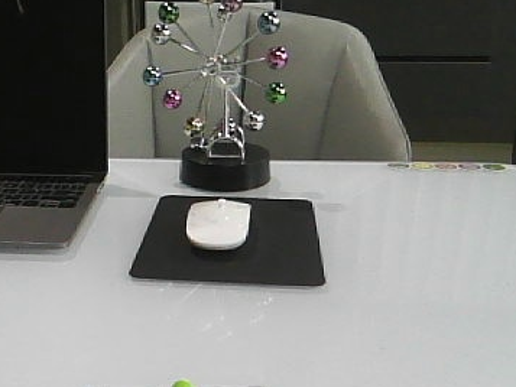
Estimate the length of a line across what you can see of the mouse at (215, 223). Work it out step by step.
Real size: about 5.7 cm
Edge pixels: (187, 223), (249, 223)
Size in pixels = 249 - 187 = 62 px
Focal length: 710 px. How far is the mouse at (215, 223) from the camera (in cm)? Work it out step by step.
Depth = focal length * real size / size in pixels = 710 * 5.7 / 62 = 65.3 cm
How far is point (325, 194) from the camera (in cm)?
79.1
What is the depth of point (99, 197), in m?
0.785
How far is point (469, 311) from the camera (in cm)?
54.6
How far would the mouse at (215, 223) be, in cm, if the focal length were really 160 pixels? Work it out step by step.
Depth = focal length * real size / size in pixels = 160 * 5.7 / 62 = 14.7 cm
